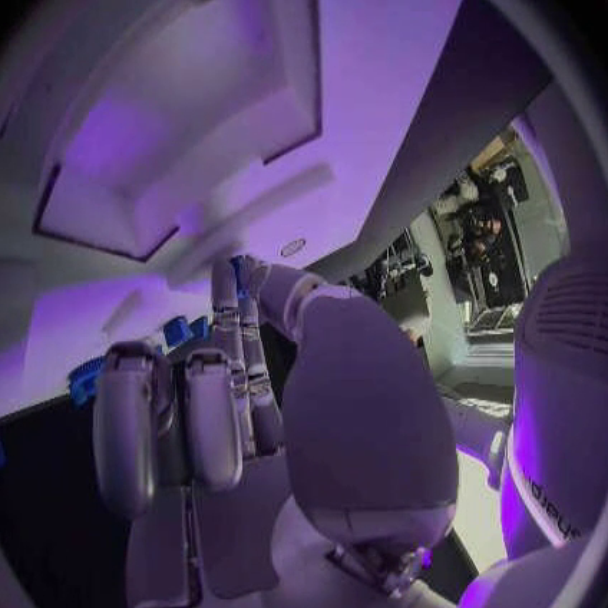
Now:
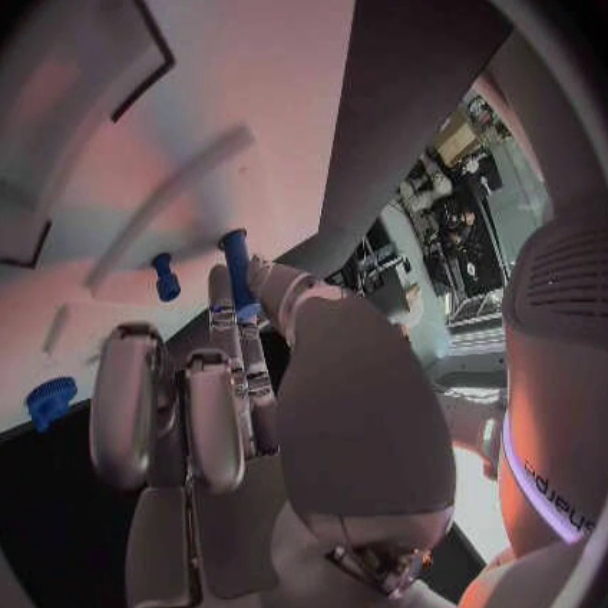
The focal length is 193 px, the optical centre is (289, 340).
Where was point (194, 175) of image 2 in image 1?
[281, 195]
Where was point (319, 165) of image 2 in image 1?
[372, 190]
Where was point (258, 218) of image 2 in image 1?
[316, 230]
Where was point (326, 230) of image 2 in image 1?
[363, 238]
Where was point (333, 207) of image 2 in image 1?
[374, 220]
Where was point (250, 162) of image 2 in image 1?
[324, 188]
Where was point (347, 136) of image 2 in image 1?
[399, 169]
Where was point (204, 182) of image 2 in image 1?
[287, 201]
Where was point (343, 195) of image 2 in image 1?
[384, 211]
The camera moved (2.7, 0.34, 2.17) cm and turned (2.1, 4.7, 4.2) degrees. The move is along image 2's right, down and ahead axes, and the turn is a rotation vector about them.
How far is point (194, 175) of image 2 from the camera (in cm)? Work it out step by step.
Same point in image 1: (281, 195)
Lens distortion: too large to triangulate
Depth by eye ≈ 6.8 cm
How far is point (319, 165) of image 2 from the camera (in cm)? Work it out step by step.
Same point in image 1: (372, 190)
Lens distortion: too large to triangulate
Depth by eye ≈ 11.1 cm
